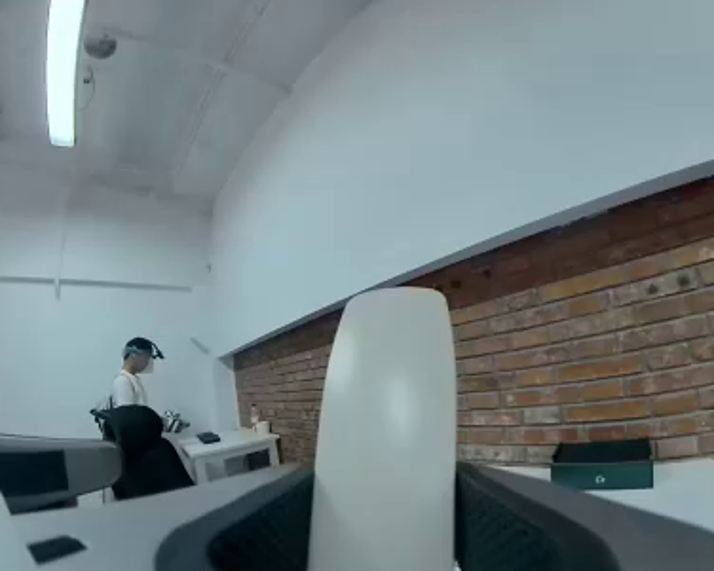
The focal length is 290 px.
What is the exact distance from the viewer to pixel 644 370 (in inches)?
19.65

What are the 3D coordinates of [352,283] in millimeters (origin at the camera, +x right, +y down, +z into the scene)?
(-20, -8, 1183)

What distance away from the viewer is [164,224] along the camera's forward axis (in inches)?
112.76

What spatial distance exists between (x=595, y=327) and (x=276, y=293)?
1.56 meters

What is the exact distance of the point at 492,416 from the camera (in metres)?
0.79

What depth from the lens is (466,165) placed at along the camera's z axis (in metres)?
0.83

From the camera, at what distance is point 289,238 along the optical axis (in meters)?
1.64

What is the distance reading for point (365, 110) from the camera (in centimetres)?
124.7

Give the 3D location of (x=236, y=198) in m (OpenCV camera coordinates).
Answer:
(-1.094, -0.806, 2.529)

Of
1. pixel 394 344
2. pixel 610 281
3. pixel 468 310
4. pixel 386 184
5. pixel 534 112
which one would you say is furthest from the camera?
pixel 386 184

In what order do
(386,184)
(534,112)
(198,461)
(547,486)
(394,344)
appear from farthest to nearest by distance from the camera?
(198,461) → (386,184) → (534,112) → (394,344) → (547,486)

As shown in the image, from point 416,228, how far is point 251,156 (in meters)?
2.04

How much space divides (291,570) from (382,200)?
1.12 m

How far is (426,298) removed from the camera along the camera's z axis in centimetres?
11.8

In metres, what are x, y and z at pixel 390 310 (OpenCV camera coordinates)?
(0.013, 0.010, 0.113)

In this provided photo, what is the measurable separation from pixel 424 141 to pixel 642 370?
980mm

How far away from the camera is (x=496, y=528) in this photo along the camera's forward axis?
54mm

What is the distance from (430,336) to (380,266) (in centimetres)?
96.8

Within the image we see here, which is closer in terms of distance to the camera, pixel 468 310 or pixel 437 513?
pixel 437 513

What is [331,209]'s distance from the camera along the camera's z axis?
135.6 centimetres

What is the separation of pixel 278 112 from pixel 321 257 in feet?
4.80

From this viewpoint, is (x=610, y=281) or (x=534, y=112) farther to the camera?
(x=534, y=112)

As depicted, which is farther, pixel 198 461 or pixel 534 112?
pixel 198 461
